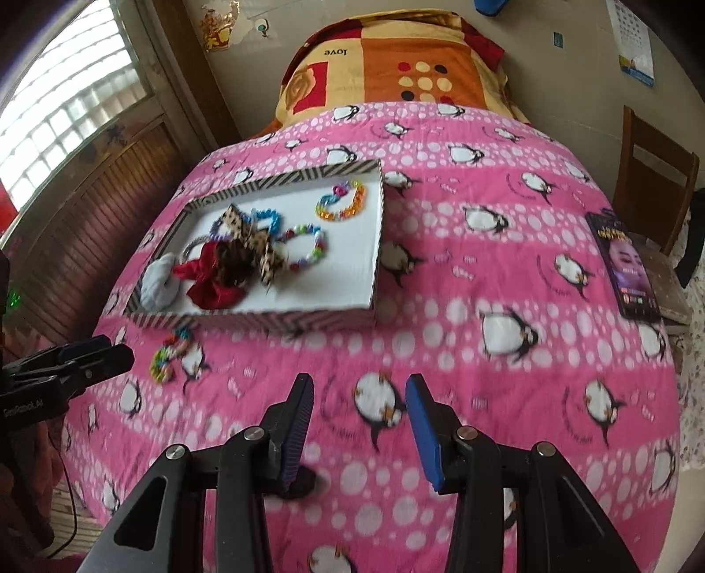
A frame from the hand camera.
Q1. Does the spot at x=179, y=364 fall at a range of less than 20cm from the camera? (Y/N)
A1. N.

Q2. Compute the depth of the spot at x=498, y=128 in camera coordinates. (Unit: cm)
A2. 34

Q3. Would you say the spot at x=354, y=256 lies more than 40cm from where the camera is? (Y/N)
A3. N.

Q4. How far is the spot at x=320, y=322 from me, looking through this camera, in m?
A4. 0.22

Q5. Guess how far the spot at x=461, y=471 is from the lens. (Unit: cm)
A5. 6

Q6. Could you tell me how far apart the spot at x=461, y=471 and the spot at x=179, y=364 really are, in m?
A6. 0.29

